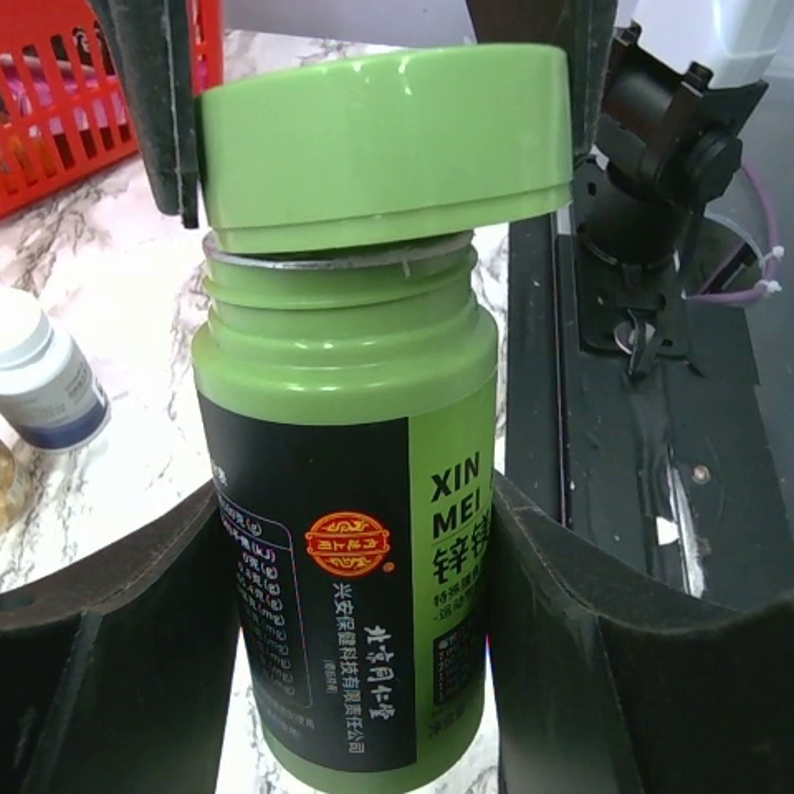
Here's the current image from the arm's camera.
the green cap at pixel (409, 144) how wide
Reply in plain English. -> The width across the green cap at pixel (409, 144) works out to 1.8 cm.
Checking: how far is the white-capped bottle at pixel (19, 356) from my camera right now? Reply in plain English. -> From the viewpoint of this photo, the white-capped bottle at pixel (19, 356) is 30.0 cm away.
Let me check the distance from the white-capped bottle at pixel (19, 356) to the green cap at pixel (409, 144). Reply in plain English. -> The segment joining the white-capped bottle at pixel (19, 356) and the green cap at pixel (409, 144) has a length of 29.2 cm.
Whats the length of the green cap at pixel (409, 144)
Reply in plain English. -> Based on the photo, the length of the green cap at pixel (409, 144) is estimated at 4.4 cm.
